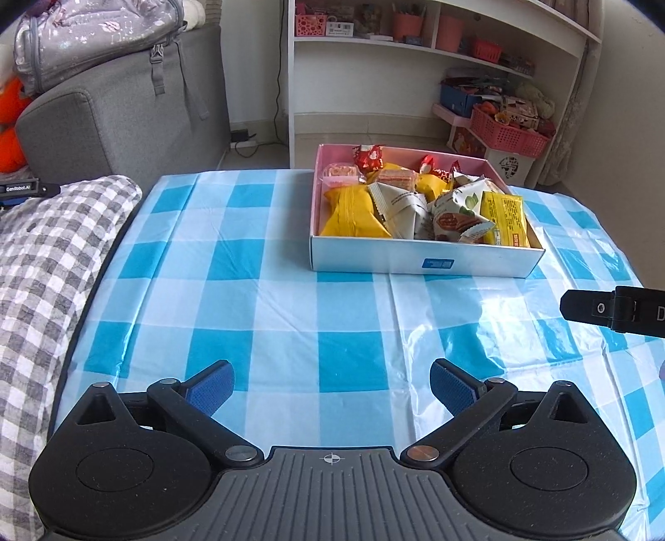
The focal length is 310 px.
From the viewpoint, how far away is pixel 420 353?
256 millimetres

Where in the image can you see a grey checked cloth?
(37,266)

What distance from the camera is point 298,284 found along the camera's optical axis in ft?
0.968

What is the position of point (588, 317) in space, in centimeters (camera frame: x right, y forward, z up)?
(14.1, 12.8, -1.6)

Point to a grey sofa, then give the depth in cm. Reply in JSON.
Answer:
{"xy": [116, 121], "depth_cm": 32.5}

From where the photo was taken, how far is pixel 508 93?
895 millimetres

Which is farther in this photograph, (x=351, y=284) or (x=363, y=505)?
(x=351, y=284)

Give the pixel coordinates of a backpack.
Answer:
[96,37]

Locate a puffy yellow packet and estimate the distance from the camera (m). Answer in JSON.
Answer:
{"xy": [353, 210], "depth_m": 0.296}

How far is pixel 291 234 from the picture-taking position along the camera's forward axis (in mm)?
336

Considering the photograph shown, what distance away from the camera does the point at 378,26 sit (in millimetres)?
799

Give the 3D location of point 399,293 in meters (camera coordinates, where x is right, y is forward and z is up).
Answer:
(0.063, 0.295, -0.005)

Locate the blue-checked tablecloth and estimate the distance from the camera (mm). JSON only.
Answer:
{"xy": [249, 291], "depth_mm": 285}

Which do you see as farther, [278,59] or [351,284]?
[278,59]

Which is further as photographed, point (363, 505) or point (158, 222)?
point (158, 222)

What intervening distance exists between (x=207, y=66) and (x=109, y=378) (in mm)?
865

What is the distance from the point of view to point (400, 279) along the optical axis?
0.305 meters

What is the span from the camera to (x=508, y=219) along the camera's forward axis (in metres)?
0.289

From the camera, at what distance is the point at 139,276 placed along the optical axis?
286 mm

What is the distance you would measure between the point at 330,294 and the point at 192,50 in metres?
0.724

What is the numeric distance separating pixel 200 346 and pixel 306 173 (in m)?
0.283

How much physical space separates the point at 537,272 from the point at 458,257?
130 millimetres
